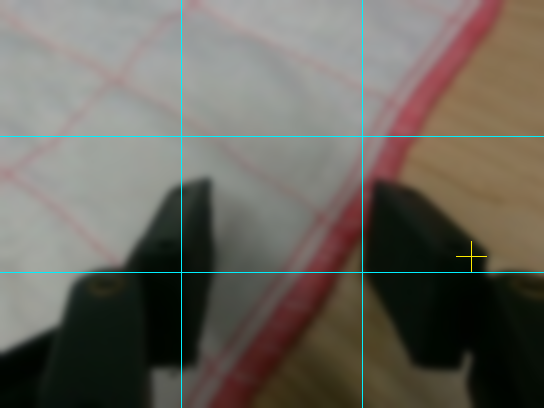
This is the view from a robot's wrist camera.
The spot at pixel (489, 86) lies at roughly 13.9 cm from the camera.
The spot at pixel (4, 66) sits 14.5 cm from the camera.
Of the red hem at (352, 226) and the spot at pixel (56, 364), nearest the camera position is the spot at pixel (56, 364).
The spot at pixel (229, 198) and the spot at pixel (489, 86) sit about 9.2 cm from each other.
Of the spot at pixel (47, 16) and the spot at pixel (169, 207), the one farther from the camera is the spot at pixel (47, 16).
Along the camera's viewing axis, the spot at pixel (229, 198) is 12.1 cm out.
